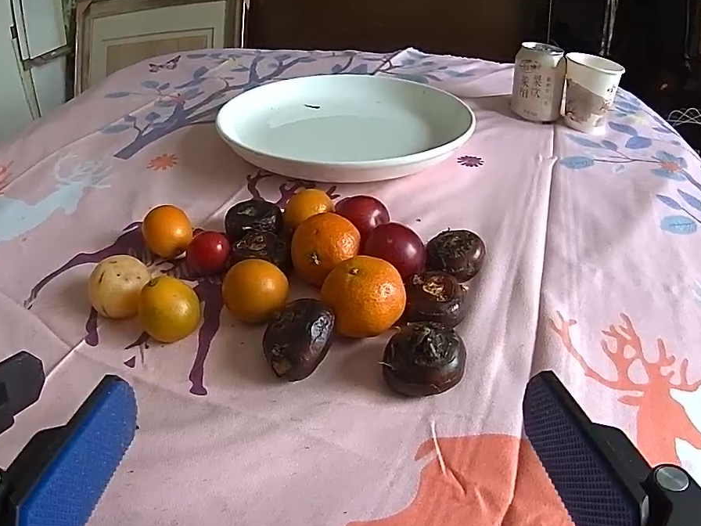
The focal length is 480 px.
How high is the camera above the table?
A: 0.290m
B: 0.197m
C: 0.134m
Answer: B: 0.197m
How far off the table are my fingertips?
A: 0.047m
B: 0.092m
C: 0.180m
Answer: B: 0.092m
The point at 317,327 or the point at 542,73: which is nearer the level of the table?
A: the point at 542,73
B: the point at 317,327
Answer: B: the point at 317,327
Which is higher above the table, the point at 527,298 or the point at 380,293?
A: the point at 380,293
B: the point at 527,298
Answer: A: the point at 380,293
